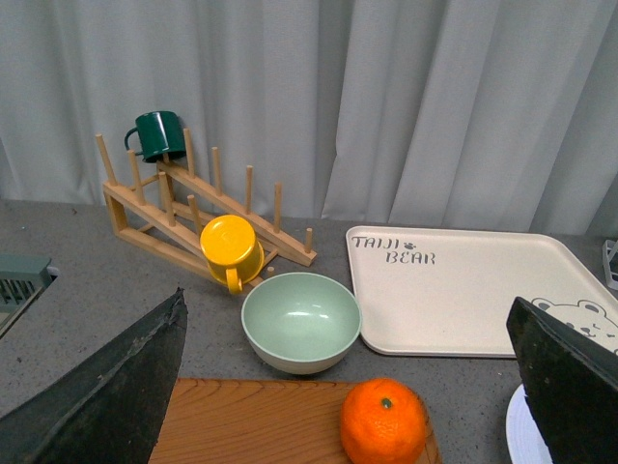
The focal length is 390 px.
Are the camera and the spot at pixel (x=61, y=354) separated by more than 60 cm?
No
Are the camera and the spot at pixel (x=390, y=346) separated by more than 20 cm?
Yes
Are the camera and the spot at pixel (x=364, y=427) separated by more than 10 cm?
Yes
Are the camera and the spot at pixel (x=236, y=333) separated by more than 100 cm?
No
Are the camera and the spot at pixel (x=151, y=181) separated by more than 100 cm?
No
